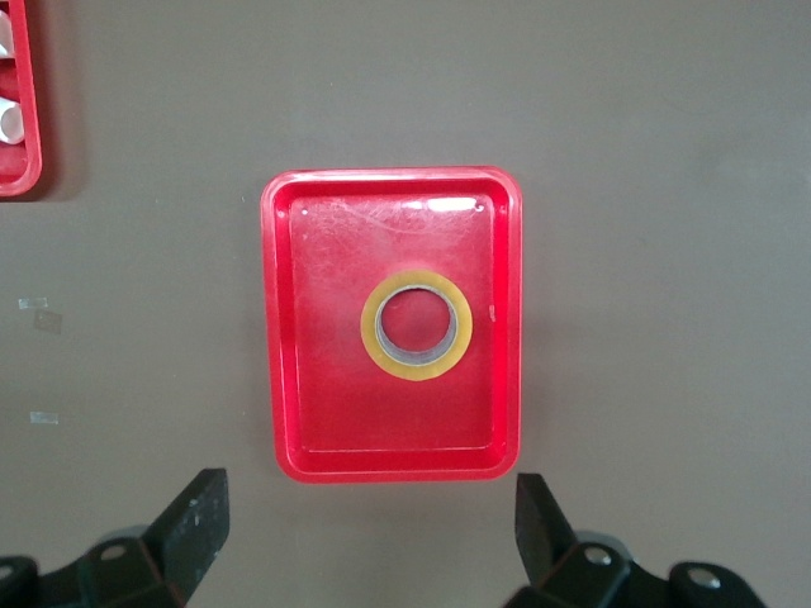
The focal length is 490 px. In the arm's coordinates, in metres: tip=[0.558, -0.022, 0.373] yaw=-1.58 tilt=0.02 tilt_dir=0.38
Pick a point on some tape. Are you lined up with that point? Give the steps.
Tape: at (416, 324)
Where the gripper would land: (397, 325)
Gap right in the image ~ 0.021 m
Gap up in the image ~ 0.000 m
Image right, in the arm's axes = (cos(yaw), sin(yaw)) = (cos(-1.58), sin(-1.58)) = (-0.009, -1.000)
Image up, in the arm's axes = (-sin(yaw), cos(yaw)) = (1.000, -0.009)
Move = gap right * image right + gap up * image up = 0.021 * (-0.009, -1.000) + 0.000 * (1.000, -0.009) = (0.000, -0.021) m
New position = tip + move = (0.558, -0.022) + (0.000, -0.021) = (0.558, -0.043) m
Length of the move = sqrt(0.000**2 + (-0.021)**2) = 0.021 m
Lined up (within 0.02 m)? 0.021 >= 0.02, so no
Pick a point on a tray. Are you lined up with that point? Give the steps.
Tray: at (317, 379)
Where the gripper would land: (397, 325)
Gap right in the image ~ -0.090 m
Gap up in the image ~ -0.060 m
Image right, in the arm's axes = (cos(yaw), sin(yaw)) = (cos(-1.58), sin(-1.58)) = (-0.009, -1.000)
Image up, in the arm's axes = (-sin(yaw), cos(yaw)) = (1.000, -0.009)
Move = gap right * image right + gap up * image up = -0.090 * (-0.009, -1.000) + (-0.060) * (1.000, -0.009) = (-0.059, 0.091) m
New position = tip + move = (0.558, -0.022) + (-0.059, 0.091) = (0.499, 0.069) m
Length of the move = sqrt((-0.059)**2 + 0.091**2) = 0.108 m
Lined up (within 0.02 m)? 0.108 >= 0.02, so no
